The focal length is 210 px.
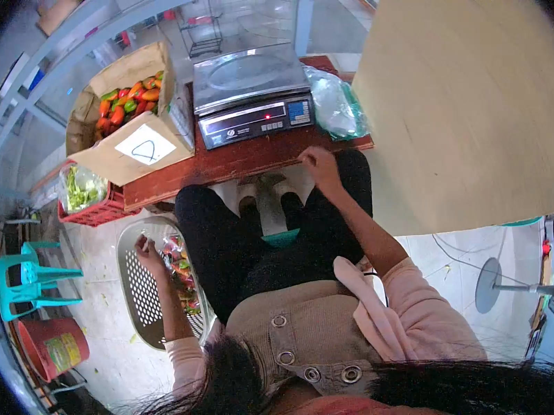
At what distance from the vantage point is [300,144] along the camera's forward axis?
0.623m

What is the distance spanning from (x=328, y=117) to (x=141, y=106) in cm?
59.5

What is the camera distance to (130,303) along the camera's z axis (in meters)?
0.563

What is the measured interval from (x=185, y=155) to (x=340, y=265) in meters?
0.526

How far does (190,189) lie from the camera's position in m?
0.590

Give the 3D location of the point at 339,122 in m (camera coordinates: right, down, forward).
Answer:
(0.197, -0.266, 0.611)

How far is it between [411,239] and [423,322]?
0.995 meters

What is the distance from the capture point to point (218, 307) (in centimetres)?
48.2

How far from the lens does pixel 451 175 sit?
36.9 centimetres

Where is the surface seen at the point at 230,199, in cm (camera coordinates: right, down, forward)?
(-21.4, -3.5, 96.8)

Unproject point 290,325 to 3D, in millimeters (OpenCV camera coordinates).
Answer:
(18, 152, 244)

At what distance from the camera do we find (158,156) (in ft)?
1.698

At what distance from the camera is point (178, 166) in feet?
2.000

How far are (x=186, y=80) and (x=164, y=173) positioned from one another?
303 millimetres

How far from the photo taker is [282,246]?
0.522 metres

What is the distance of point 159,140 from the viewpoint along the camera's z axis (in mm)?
467
